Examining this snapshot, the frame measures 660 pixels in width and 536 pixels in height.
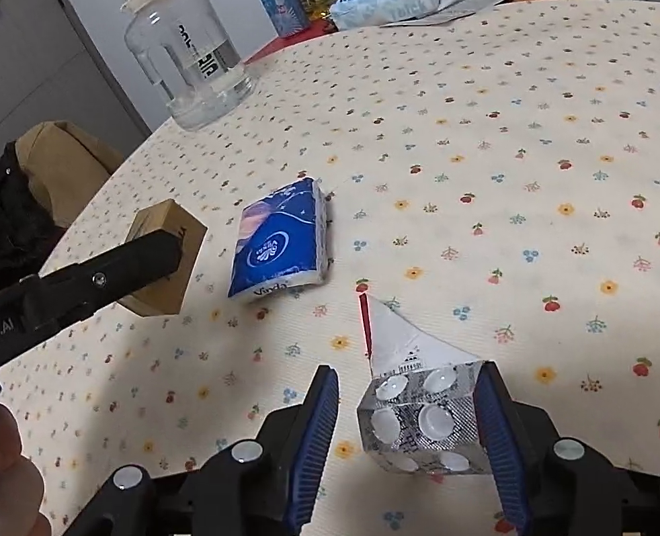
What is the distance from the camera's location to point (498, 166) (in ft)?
0.696

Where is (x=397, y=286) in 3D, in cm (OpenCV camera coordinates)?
(3.1, 0.9, 19.0)

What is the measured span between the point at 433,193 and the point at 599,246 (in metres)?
0.097

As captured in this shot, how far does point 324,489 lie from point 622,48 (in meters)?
0.381

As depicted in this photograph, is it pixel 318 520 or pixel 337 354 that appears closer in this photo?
pixel 318 520

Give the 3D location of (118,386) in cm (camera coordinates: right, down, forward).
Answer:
(-14.1, 7.5, 23.7)

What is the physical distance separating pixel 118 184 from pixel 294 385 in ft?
1.543

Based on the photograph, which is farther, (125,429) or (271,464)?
(125,429)

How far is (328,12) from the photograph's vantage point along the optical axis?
28.27 inches

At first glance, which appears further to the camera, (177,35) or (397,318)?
(177,35)

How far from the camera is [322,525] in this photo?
0.132 m

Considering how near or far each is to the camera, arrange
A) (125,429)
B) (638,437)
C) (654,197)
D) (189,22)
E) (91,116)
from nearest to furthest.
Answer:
1. (638,437)
2. (654,197)
3. (125,429)
4. (189,22)
5. (91,116)

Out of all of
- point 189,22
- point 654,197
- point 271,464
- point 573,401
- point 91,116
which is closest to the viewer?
point 271,464

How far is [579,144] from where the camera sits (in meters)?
0.196

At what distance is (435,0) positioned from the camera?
1.456 feet

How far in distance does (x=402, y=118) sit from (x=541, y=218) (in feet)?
0.496

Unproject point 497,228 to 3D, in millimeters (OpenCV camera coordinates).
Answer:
(79, -19, 185)

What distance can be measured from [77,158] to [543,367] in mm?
777

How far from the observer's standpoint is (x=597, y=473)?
58 mm

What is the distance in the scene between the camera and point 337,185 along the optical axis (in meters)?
0.263

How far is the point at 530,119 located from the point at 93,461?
13.84 inches

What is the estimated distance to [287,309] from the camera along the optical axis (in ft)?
0.693

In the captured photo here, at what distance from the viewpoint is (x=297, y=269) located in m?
0.202
